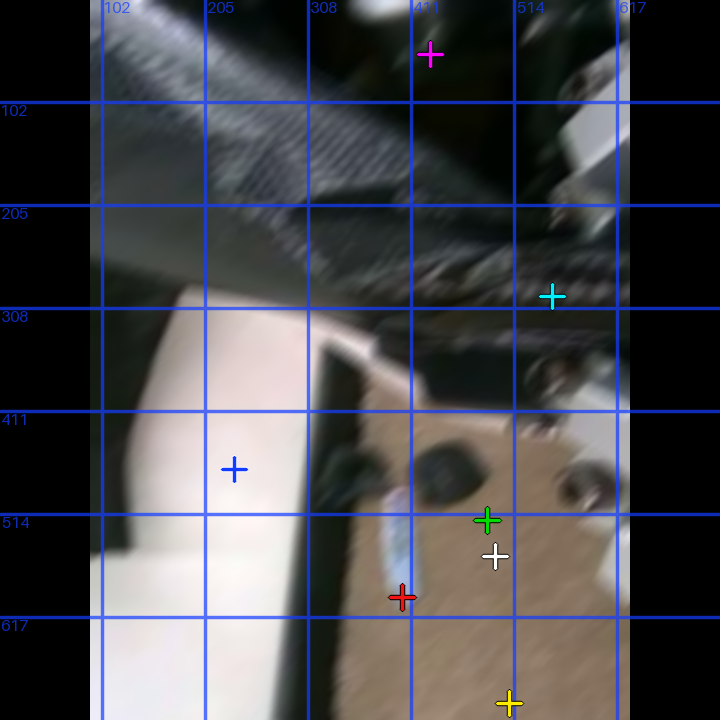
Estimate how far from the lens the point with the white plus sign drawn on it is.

Approx. 48.8 cm.

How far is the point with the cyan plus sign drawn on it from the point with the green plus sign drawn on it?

Approx. 45.4 cm.

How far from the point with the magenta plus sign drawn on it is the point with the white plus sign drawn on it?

Approx. 42.6 cm.

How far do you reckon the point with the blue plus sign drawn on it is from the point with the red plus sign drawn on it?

Approx. 16.9 cm.

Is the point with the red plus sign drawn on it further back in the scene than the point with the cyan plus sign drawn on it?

Yes.

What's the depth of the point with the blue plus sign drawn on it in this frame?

Approx. 52.9 cm.

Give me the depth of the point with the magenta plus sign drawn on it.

Approx. 16.0 cm.

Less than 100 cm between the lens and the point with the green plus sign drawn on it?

Yes.

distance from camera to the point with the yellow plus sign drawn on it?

Approx. 43.1 cm.

